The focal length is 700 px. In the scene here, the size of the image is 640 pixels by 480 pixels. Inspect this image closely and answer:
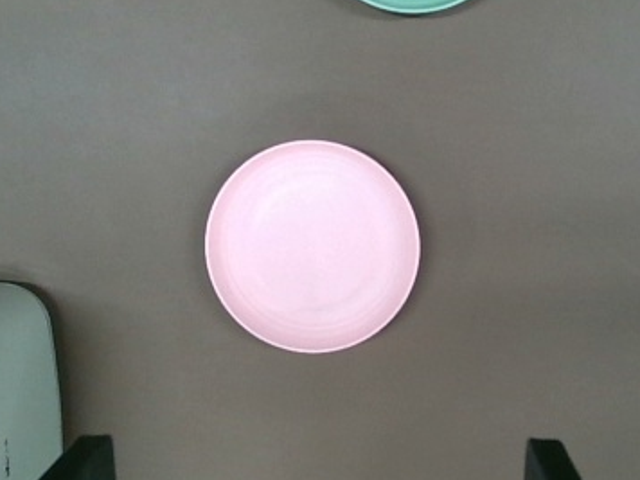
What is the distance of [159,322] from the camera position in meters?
0.69

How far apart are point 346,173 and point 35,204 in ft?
0.98

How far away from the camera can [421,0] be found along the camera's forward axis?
2.036 ft

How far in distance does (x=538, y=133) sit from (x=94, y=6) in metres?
0.43

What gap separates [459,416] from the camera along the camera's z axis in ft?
2.26

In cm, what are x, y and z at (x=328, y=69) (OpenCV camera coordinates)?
(0.8, -16.0, 64.7)

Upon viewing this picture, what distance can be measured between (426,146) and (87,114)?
0.32 meters

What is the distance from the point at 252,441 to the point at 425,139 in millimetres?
343

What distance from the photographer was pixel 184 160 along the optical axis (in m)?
0.67

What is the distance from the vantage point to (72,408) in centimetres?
70.9

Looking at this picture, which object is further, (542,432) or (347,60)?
(542,432)

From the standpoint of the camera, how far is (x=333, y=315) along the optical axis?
2.215 ft

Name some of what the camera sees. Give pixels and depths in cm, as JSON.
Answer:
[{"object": "pale pink plate", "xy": [313, 247], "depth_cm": 67.0}]

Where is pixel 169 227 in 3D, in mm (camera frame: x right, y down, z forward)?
(-143, -13, 678)

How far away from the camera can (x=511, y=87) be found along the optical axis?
25.22 inches

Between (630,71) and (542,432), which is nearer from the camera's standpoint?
(630,71)

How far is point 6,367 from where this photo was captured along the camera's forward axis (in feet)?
1.96
